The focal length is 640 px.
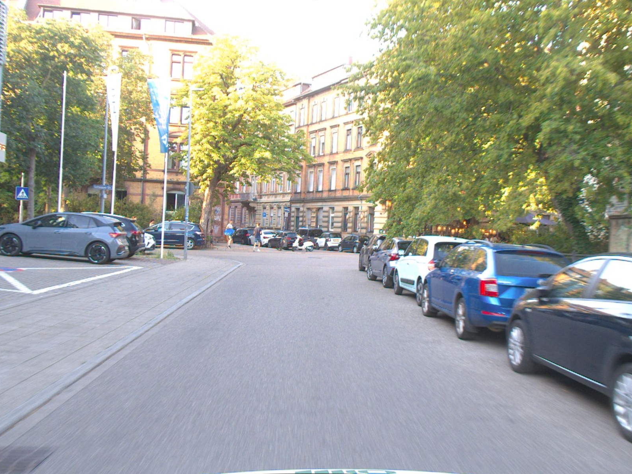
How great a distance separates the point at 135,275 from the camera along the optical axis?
18.6m

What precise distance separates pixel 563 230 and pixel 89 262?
630 inches

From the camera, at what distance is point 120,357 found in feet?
25.3

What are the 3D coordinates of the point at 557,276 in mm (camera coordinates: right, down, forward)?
(2717, 424, 7196)

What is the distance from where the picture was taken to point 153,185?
51.1m

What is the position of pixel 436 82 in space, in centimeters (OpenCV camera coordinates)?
(285, -348, 1510)

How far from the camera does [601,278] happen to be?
20.6ft

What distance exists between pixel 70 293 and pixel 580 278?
1023cm

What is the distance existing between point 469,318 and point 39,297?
8129 millimetres

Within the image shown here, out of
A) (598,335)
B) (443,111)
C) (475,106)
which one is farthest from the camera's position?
(475,106)

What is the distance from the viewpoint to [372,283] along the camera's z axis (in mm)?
19751

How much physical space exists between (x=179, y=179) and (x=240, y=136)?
347 inches

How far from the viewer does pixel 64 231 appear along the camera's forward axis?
20.7 metres

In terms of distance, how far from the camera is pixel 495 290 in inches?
363

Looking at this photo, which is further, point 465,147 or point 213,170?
point 213,170

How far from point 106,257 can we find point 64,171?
1129 centimetres

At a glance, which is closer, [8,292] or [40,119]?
[8,292]

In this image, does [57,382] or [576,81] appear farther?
[576,81]

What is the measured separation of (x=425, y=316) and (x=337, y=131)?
51.2 m

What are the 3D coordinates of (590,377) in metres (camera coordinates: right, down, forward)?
(2.72, 1.32, 6.34)

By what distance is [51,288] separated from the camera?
1354 cm

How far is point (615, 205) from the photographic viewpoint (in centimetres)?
1518

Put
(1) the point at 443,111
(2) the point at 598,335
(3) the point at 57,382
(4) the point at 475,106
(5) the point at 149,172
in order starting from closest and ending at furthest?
(2) the point at 598,335 → (3) the point at 57,382 → (1) the point at 443,111 → (4) the point at 475,106 → (5) the point at 149,172
